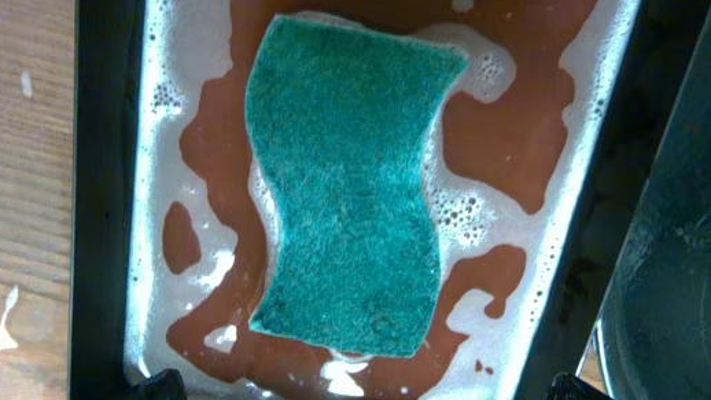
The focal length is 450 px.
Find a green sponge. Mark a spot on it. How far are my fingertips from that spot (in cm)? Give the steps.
Where the fingertips would meet: at (363, 396), depth ≈ 9.5 cm
Green sponge: at (352, 197), depth ≈ 17.6 cm
Ahead = object depth − fingertip depth = 17.6 − 9.5 = 8.1 cm
Right of the fingertips ≈ -0.5 cm
Down from the fingertips ≈ -5.0 cm
Distance = √(ahead² + right² + down²) = √(8.1² + (-0.5)² + (-5.0)²) = 9.5 cm
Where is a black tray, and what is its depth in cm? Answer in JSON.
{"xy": [693, 265], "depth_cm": 19.6}
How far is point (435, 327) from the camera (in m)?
0.195
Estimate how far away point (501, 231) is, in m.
0.185
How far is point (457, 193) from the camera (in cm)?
18.0
